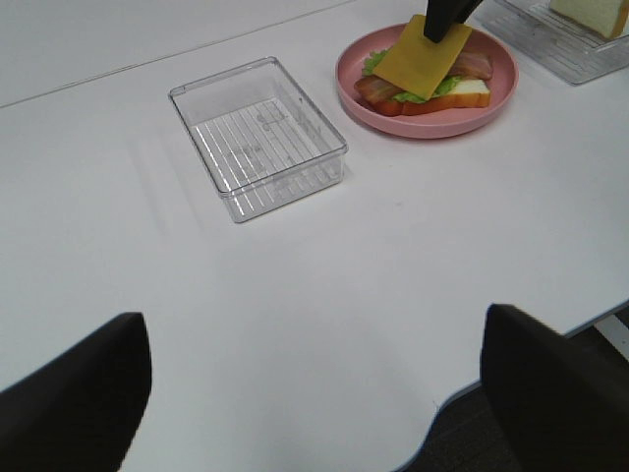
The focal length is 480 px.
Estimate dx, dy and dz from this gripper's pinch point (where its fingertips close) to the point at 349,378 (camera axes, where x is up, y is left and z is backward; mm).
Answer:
(-91, -28, -244)

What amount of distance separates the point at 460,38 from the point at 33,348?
502 millimetres

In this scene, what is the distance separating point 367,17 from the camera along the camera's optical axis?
2.356 ft

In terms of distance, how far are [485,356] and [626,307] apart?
14.61 inches

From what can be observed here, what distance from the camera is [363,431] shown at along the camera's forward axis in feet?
1.115

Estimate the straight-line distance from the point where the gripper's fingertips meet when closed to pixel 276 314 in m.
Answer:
0.290

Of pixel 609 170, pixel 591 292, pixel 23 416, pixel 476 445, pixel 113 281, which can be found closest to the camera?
pixel 23 416

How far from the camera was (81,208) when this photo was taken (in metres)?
0.503

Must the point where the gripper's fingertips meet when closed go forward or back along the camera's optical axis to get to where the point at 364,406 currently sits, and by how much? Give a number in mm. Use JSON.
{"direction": "forward", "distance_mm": 230}

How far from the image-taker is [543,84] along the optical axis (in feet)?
1.913

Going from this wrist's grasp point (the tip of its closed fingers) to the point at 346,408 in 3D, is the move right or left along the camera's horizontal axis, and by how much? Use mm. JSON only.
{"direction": "right", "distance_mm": 24}

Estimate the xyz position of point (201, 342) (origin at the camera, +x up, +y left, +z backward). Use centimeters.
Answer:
(-10.3, 8.9, -39.3)

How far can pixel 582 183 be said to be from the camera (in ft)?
1.562

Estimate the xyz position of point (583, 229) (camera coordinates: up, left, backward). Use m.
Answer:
(-0.013, -0.243, -0.440)

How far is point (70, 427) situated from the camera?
0.276ft

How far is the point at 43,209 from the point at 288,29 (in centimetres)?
41.6

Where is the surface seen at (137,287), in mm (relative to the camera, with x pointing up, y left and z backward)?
(-65, 156, -433)

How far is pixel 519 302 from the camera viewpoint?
15.60 inches

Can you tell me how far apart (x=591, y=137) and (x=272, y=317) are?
0.385m

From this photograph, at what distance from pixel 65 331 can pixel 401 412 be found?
0.280 meters

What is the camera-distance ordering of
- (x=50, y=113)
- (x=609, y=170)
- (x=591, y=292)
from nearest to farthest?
(x=591, y=292)
(x=609, y=170)
(x=50, y=113)

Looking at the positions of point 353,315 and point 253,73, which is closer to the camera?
point 353,315

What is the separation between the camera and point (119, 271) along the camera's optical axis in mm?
446

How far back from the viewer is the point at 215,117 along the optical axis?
58.8 cm

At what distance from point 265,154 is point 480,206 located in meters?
0.231
